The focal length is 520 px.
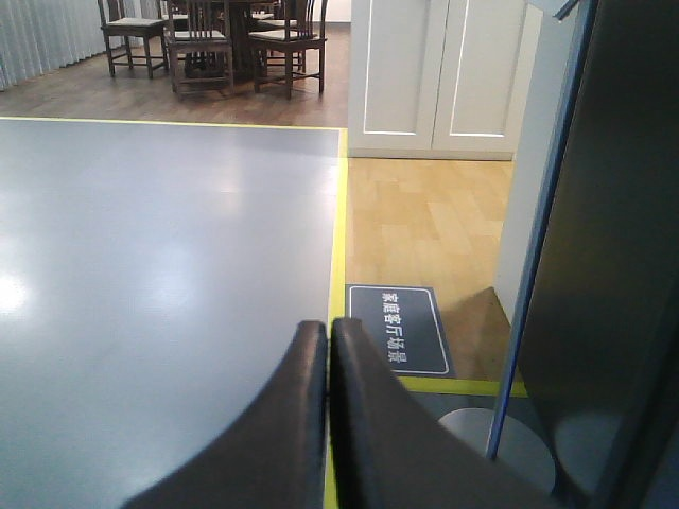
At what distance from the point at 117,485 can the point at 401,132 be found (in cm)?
236.1

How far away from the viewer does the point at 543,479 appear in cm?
113.1

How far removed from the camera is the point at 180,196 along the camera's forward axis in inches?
100.47

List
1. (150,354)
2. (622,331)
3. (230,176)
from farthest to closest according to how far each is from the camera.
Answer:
(230,176)
(150,354)
(622,331)

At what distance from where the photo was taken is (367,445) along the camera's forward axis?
0.231 feet

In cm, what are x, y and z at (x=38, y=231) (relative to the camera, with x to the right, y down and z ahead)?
(-120.5, 0.5, 220.5)

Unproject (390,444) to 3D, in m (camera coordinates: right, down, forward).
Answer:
(0.008, 0.029, 0.070)

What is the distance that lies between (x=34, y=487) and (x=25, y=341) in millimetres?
559

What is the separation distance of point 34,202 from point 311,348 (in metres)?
2.747

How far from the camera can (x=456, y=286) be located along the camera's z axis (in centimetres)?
185.4

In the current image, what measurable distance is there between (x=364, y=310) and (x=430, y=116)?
1.614 meters

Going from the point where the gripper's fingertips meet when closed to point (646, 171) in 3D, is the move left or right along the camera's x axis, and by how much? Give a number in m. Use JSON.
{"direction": "right", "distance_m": 0.513}

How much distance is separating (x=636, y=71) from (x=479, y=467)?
1.006m

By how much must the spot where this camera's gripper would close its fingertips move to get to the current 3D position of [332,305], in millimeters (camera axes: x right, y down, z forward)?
(16, 221, 1617)

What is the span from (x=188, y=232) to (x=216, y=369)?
88.2cm

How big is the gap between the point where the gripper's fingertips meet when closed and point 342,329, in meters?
0.008

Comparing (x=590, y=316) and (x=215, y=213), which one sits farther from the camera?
(x=215, y=213)

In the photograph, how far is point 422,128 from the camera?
9.862ft

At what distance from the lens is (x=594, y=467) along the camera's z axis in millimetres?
1002

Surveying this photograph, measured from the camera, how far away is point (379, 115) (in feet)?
9.826

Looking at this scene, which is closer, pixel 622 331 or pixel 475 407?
pixel 622 331

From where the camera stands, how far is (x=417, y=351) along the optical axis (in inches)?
60.55

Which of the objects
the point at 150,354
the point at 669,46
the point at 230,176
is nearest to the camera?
the point at 669,46

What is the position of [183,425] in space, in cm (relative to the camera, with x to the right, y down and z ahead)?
(-35.3, 47.7, 128.7)

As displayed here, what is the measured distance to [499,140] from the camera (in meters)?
3.005

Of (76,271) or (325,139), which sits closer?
(76,271)

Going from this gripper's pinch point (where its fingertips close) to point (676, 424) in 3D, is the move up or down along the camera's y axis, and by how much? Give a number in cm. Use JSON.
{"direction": "down", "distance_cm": 25.1}
